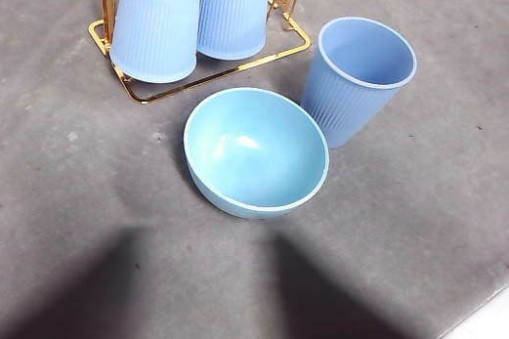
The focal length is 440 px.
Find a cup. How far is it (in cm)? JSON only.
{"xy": [364, 60], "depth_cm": 41.3}
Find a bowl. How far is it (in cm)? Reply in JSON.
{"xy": [256, 149], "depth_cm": 41.1}
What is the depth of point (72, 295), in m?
0.08
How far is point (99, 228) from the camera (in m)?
0.36
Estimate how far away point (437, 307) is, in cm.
35.9
